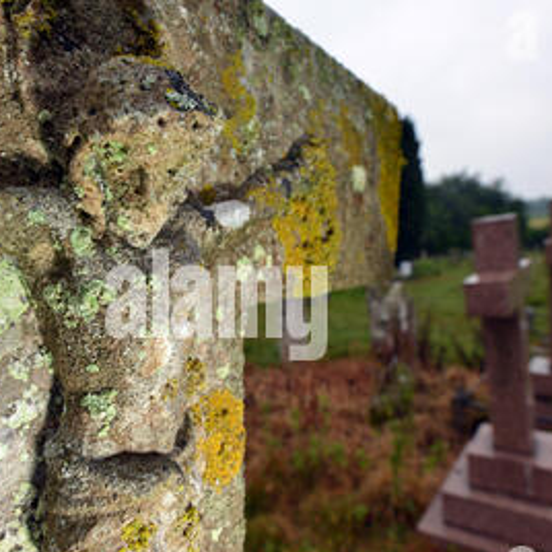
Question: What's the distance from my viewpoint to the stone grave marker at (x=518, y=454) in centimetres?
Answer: 232 cm.

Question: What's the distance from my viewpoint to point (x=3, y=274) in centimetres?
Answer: 65 cm.

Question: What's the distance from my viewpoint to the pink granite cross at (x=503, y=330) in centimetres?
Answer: 221 cm.

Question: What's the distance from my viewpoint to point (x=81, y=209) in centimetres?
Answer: 65 cm.

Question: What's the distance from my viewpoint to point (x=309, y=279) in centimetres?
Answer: 98 cm.

